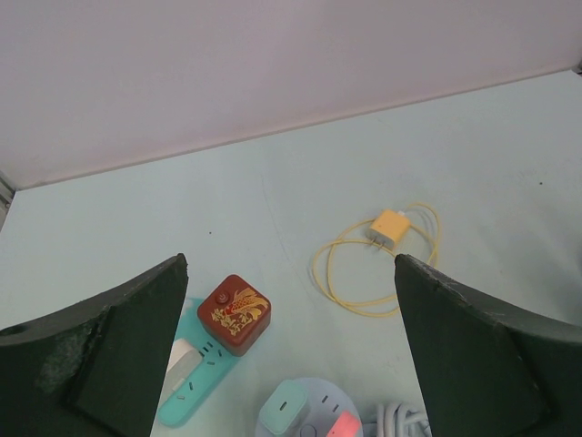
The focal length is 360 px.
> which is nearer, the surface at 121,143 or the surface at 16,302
The surface at 16,302.
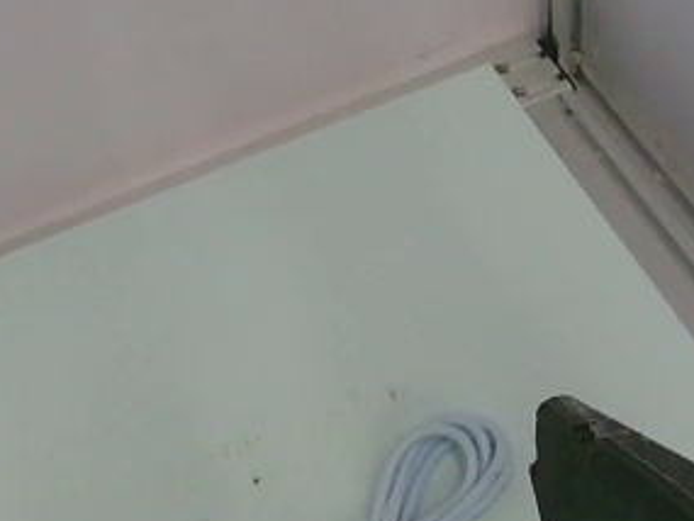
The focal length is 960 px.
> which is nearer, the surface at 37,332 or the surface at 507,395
The surface at 507,395.
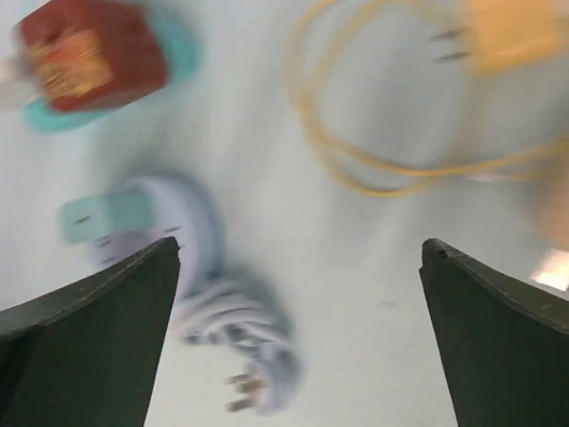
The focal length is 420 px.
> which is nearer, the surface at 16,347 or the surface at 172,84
The surface at 16,347.
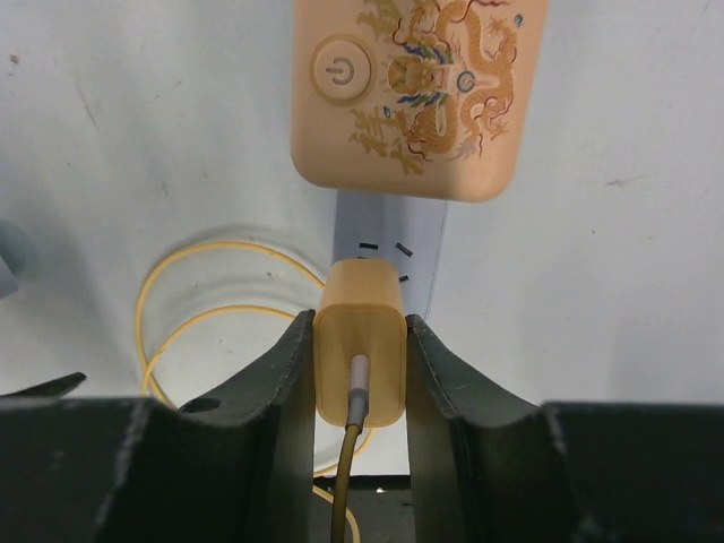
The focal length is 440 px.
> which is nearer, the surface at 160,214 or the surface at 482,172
The surface at 482,172.
